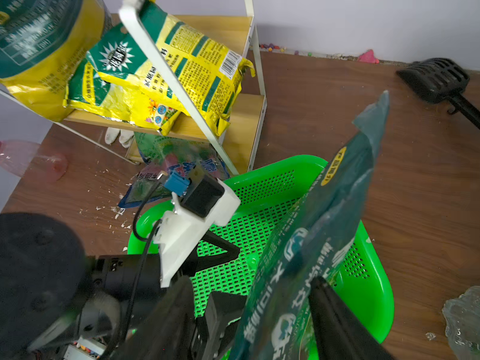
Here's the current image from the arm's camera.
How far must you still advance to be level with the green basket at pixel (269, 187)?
10.0 inches.

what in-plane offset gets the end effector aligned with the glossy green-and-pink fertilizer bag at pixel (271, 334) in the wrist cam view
Right: 0.3 inches, then down: 0.2 inches.

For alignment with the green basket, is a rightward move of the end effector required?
Yes.

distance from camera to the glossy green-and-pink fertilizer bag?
3.3 inches.

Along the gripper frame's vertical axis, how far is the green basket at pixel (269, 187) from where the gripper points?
Down: 3.7 inches.

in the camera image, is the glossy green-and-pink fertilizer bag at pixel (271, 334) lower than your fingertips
Yes.

